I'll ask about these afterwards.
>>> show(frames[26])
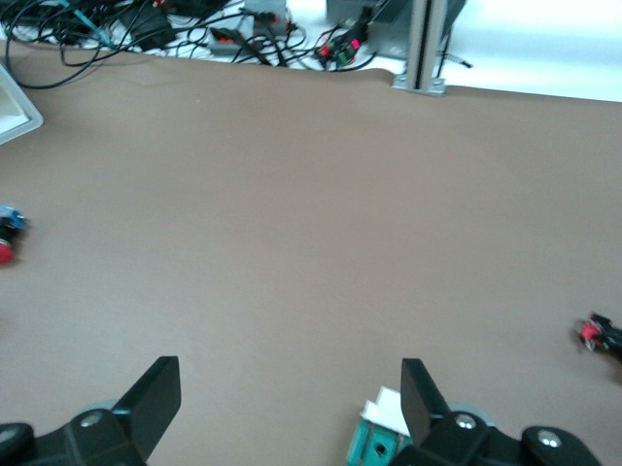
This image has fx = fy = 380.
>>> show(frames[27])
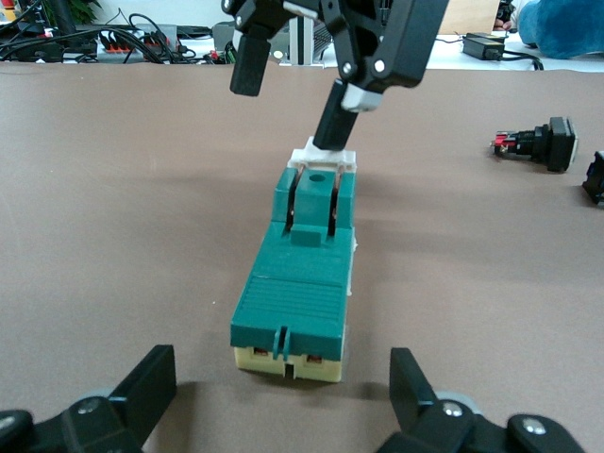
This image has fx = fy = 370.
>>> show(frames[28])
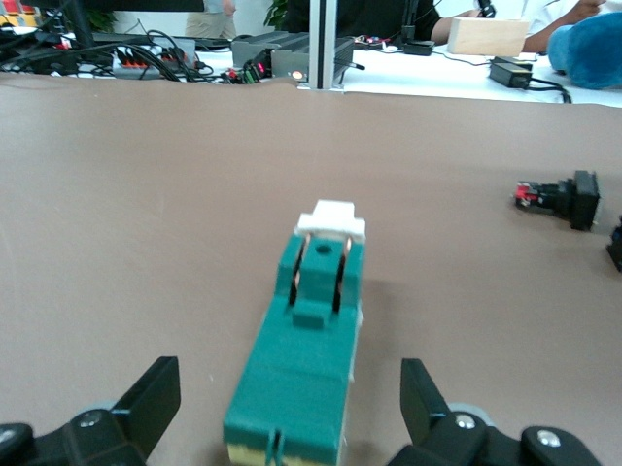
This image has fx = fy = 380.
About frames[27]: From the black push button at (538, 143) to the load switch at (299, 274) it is 27.8cm.
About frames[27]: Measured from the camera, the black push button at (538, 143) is 31.9cm away.
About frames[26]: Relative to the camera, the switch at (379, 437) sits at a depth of 28.0cm.
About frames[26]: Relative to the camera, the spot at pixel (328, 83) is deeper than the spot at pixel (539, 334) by 27.9cm.
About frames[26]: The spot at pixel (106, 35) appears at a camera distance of 82.2cm.
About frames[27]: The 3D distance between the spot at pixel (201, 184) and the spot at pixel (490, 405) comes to 24.4cm.
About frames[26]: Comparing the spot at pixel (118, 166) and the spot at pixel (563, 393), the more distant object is the spot at pixel (118, 166).
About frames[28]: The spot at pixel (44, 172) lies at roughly 37.5cm from the camera.
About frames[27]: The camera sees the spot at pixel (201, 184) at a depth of 29.7cm.
